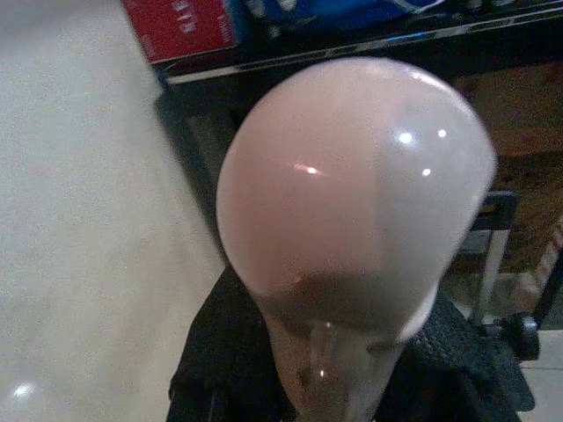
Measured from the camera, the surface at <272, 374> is 61 mm away.
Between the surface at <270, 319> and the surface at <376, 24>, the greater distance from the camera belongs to the surface at <376, 24>.
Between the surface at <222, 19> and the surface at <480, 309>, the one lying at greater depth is the surface at <480, 309>.
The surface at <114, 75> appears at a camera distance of 476 mm.
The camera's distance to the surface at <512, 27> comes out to 423 mm.
